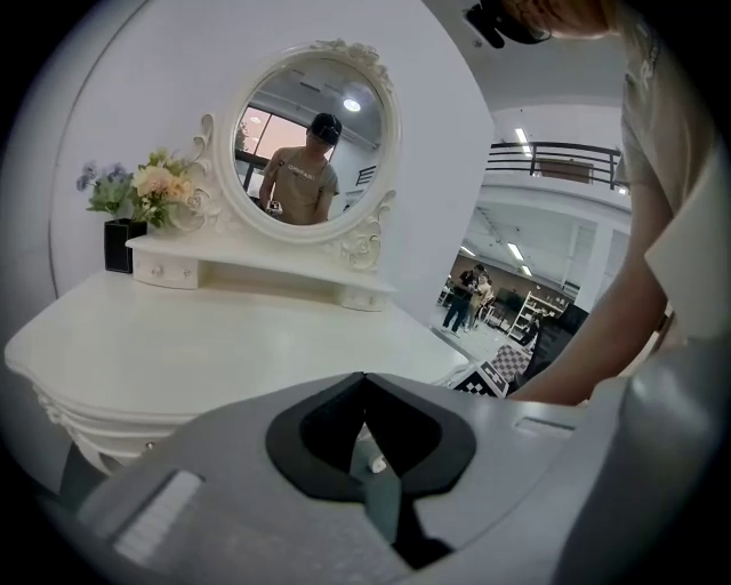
The extra depth of the surface at <420, 222> over the surface at <283, 201> is 0.253 m.
The extra depth of the surface at <428, 311> over the surface at <414, 363> is 0.670 m.
The extra depth of the surface at <420, 149> over the surface at <241, 221> is 0.179 m.
Taking depth into account, the surface at <420, 222> and the surface at <241, 221> are 0.681 m apart.
The camera is separated from the surface at <278, 333> by 0.315 m.
